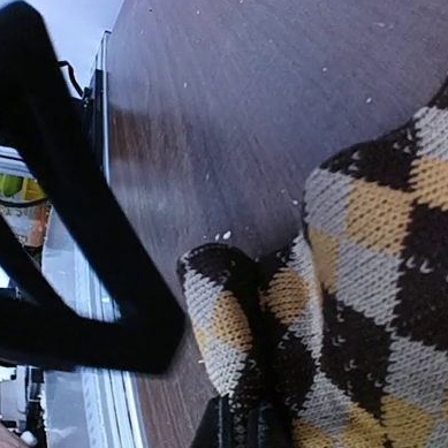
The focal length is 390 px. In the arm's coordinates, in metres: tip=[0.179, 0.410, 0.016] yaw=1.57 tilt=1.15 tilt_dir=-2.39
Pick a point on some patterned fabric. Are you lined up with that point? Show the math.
Patterned fabric: at (419, 334)
Going straight down, the gripper lands at: (249, 412)
Gap right in the picture ≈ 0.054 m
Gap up in the picture ≈ 0.020 m
Picture right, in the arm's axes = (cos(yaw), sin(yaw)) = (cos(1.57), sin(1.57)) = (0.001, 1.000)
Picture up, in the arm's axes = (-sin(yaw), cos(yaw)) = (-1.000, 0.001)
Move = gap right × picture right + gap up × picture up = 0.054 × (0.001, 1.000) + 0.020 × (-1.000, 0.001) = (-0.020, 0.054) m
Goal = tip + move = (0.179, 0.410) + (-0.020, 0.054) = (0.159, 0.464) m
Length of the move = √((-0.020)² + 0.054²) = 0.058 m
Lined up (within 0.02 m)? 0.058 ≥ 0.02, so no
